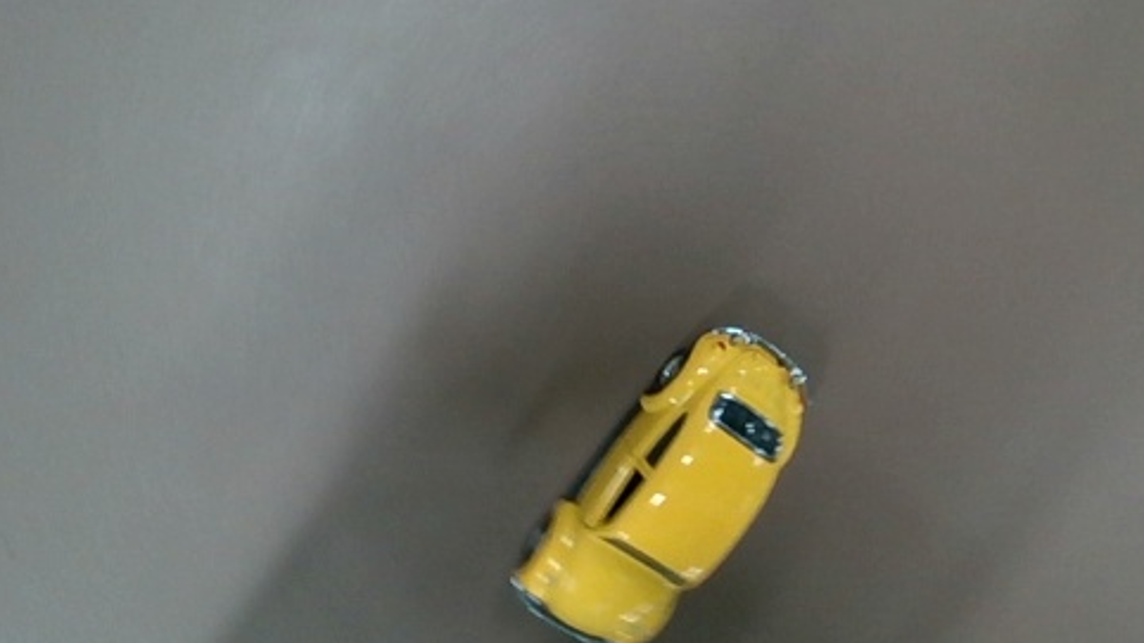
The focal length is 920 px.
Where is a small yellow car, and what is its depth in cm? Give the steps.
Location: (679, 480)
Endpoints: (563, 629), (779, 352)
Span in the image = √((779 - 563)² + (629 - 352)²) = 351 px
Real span ≈ 10.8 cm
Depth = focal length · real span / span in the image = 920 · 10.8 / 351 = 28.3 cm
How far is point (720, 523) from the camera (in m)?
0.270
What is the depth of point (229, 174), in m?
0.253
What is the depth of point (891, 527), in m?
0.327
